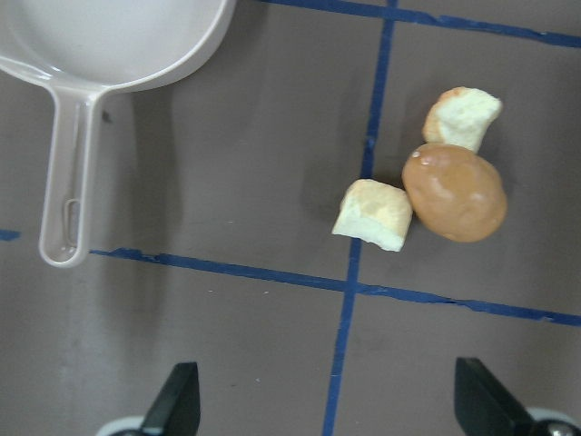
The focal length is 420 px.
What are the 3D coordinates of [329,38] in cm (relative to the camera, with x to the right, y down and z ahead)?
(3.0, -14.5, 34.2)

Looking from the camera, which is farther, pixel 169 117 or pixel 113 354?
pixel 113 354

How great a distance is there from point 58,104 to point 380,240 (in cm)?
26.1

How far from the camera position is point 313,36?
34.2 centimetres

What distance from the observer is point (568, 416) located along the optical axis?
0.37 meters

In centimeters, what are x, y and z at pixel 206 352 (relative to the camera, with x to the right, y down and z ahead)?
(-7.7, 12.1, 38.0)

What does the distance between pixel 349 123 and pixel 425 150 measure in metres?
0.07

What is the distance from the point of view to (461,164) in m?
0.30

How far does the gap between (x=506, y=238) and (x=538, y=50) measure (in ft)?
0.50

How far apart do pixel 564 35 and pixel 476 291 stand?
0.21 metres

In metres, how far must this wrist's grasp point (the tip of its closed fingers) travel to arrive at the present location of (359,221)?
0.18

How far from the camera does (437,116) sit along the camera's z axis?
0.33 m

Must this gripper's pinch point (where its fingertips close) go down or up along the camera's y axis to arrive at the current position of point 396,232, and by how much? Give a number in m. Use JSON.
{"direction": "up", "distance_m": 0.046}

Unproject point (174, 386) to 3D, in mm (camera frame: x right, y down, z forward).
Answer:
(-36, 51, 128)

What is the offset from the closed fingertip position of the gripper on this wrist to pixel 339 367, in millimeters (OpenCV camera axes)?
(30, 75, 214)

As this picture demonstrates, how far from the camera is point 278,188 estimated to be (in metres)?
0.36

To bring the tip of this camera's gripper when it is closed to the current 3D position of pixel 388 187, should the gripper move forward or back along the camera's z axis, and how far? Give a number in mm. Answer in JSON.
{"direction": "forward", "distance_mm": 171}

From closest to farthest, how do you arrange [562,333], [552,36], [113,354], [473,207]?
[473,207]
[552,36]
[562,333]
[113,354]

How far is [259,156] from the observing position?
357 mm

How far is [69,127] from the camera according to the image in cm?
31.7

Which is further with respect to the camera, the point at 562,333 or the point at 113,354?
the point at 113,354

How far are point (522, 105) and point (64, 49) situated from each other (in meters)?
0.38

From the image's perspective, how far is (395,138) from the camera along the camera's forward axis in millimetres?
348

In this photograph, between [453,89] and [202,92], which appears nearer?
[453,89]

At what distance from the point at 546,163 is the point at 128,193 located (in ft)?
1.15

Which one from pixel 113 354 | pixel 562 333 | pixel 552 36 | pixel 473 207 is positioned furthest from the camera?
pixel 113 354

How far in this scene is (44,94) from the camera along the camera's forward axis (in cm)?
36.3
